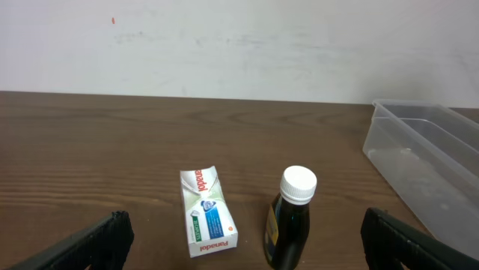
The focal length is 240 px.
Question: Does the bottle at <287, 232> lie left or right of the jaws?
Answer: Right

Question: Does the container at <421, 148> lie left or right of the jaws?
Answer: Right

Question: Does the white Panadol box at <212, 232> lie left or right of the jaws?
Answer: Left

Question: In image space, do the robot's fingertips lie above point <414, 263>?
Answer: Yes

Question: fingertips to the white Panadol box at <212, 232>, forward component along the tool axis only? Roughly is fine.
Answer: 11 centimeters

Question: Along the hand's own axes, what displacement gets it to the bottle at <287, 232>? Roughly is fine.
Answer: 4 centimeters to the right / 10 centimeters down / 9 centimeters forward

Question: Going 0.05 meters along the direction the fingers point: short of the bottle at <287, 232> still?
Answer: Yes

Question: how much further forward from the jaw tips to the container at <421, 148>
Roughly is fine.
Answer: 20 centimeters

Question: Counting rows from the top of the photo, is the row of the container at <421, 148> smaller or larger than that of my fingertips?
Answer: Smaller

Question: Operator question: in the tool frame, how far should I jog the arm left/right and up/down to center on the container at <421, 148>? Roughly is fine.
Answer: 23 centimeters to the right / 8 centimeters down

